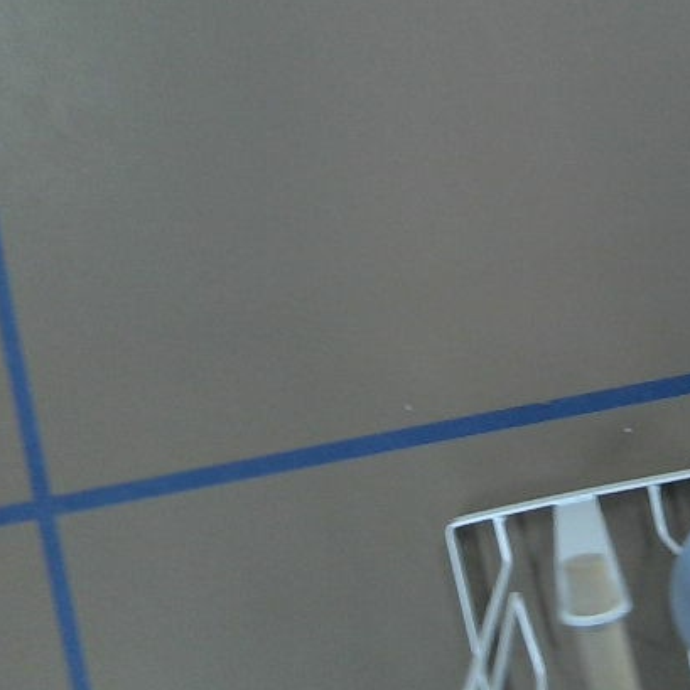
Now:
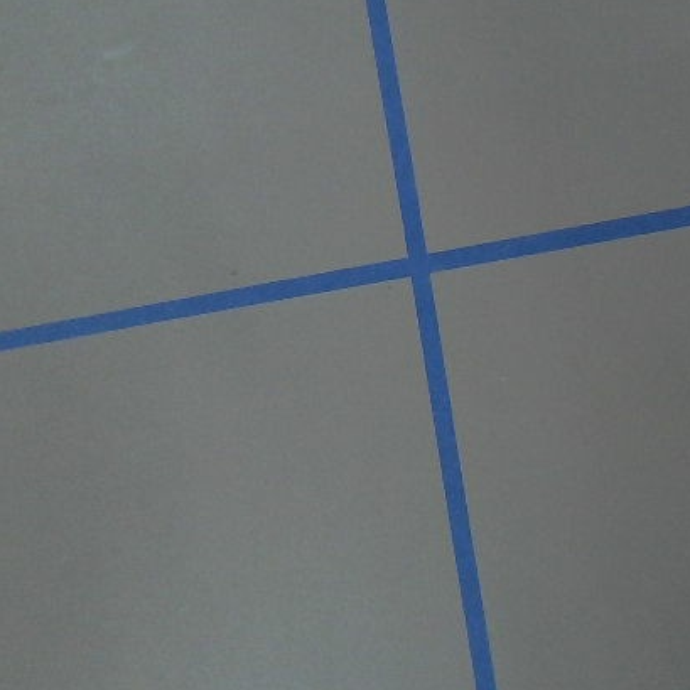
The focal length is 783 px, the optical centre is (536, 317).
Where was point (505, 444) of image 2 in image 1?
[124, 684]
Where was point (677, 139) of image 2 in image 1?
[285, 384]
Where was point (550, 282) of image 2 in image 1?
[166, 525]
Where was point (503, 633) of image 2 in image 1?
out of view
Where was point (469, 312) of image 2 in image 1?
[89, 555]
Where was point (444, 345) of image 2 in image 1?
[66, 586]
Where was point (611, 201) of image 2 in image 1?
[223, 445]
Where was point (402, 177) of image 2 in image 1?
[24, 421]
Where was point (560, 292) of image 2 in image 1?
[176, 535]
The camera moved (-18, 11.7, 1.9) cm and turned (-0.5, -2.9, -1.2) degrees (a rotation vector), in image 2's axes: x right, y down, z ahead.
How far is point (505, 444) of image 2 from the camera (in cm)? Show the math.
Same point in image 1: (124, 684)
Lens distortion: small
With the camera's turn undone = (124, 684) rotated by (0.5, 2.9, 1.2) degrees = (168, 659)
Disparity in x = 168 - 505 = -337 px
Pixels from centre = 168 - 536 = -368 px
Depth = (focal length * move right - pixels from centre * move ahead) / disparity = (783 * (-18) - (-368) * 1.9) / (-337) = (-14094 - (-699.2)) / (-337) = -13394.8 / (-337) = 39.7 cm
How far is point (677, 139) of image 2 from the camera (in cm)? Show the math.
Same point in image 1: (285, 384)
Lens distortion: small
With the camera's turn undone = (285, 384) rotated by (0.5, 2.9, 1.2) degrees = (327, 371)
Disparity in x = 327 - 677 = -350 px
Pixels from centre = 327 - 536 = -209 px
Depth = (focal length * move right - pixels from centre * move ahead) / disparity = (783 * (-18) - (-209) * 1.9) / (-350) = (-14094 - (-397.1)) / (-350) = -13696.9 / (-350) = 39.1 cm
